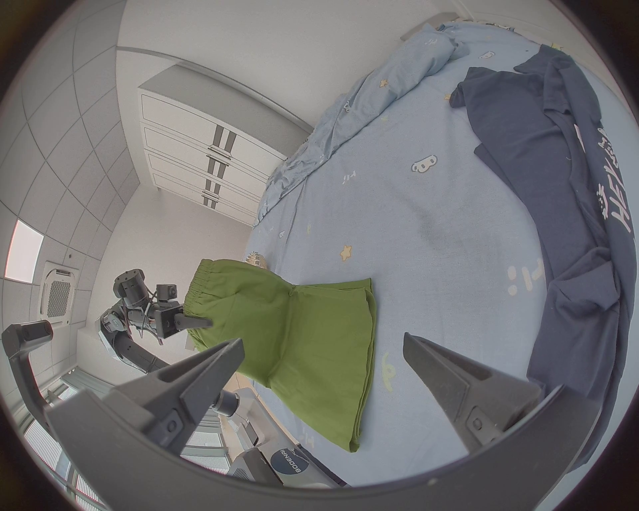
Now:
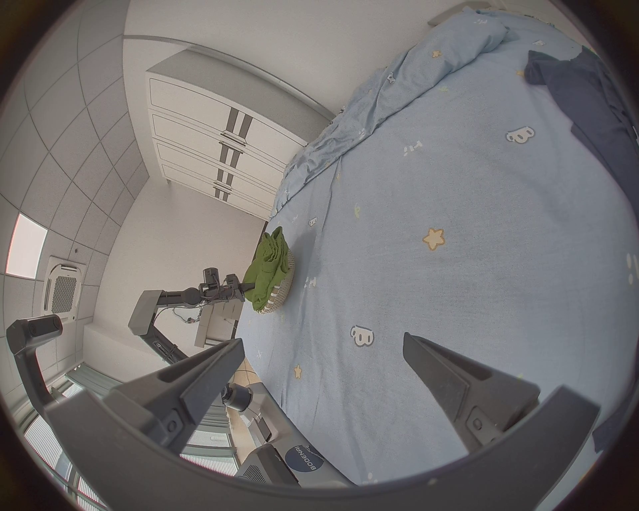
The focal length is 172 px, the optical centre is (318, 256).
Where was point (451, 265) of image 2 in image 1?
[352, 272]
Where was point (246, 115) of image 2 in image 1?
[230, 132]
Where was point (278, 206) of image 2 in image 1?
[260, 216]
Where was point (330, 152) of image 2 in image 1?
[299, 172]
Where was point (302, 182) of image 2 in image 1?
[278, 197]
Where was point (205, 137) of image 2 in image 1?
[193, 150]
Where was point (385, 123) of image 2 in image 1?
[339, 149]
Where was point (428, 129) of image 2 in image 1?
[363, 159]
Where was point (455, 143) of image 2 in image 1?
[376, 174]
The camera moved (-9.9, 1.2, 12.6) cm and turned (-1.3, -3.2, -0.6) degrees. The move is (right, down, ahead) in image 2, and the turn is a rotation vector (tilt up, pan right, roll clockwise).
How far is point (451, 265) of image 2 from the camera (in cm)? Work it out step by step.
Same point in image 1: (352, 272)
Lens distortion: too large to triangulate
Depth: about 19.9 cm
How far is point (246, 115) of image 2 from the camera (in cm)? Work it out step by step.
Same point in image 1: (230, 132)
Lens distortion: too large to triangulate
Depth: about 99.4 cm
